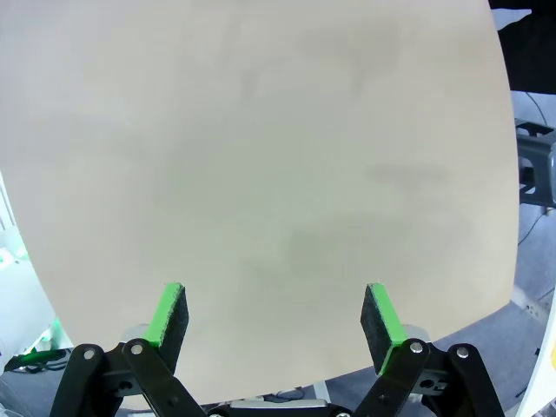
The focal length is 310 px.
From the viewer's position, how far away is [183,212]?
0.286 meters

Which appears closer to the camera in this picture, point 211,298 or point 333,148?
point 333,148

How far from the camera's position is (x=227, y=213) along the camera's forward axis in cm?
29.1

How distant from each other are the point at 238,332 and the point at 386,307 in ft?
0.818

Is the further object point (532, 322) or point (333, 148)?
point (532, 322)

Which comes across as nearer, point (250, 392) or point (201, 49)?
point (201, 49)

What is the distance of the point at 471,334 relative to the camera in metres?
1.480

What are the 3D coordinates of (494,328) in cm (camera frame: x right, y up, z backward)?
(130.6, -69.0, -150.7)

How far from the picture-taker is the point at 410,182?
30.2 cm

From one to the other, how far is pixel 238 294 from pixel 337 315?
0.371 feet

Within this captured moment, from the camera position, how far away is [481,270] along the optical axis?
34.4cm

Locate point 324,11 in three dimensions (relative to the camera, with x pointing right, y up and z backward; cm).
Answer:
(4.2, 19.1, -24.9)

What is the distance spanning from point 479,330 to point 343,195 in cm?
175.7

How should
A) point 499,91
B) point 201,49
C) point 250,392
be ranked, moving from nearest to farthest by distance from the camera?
point 201,49 → point 499,91 → point 250,392

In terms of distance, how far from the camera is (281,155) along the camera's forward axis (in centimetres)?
28.2

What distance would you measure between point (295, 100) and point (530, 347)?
2.549 m

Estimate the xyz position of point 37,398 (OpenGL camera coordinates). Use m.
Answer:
(-1.352, -1.021, -1.144)

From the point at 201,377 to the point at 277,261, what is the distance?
0.181 metres

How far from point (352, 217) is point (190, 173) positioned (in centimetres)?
16.1

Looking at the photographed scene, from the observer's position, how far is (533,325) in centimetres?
158.2

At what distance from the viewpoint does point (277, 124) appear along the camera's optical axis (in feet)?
0.901

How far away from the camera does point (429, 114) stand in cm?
28.5

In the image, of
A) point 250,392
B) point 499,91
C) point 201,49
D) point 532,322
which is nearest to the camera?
point 201,49
